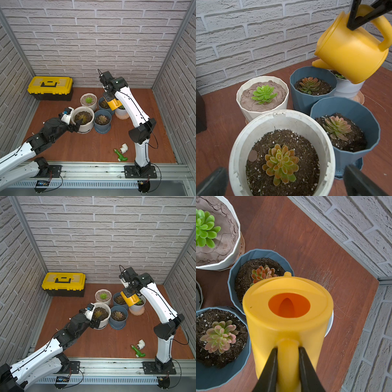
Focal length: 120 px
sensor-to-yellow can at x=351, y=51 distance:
252 mm.
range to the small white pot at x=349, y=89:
389 mm.
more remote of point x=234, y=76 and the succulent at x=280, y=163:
Point x=234, y=76.
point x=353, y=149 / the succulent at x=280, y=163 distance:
159 mm.
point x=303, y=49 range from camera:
690 mm.
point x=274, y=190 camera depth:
200 mm.
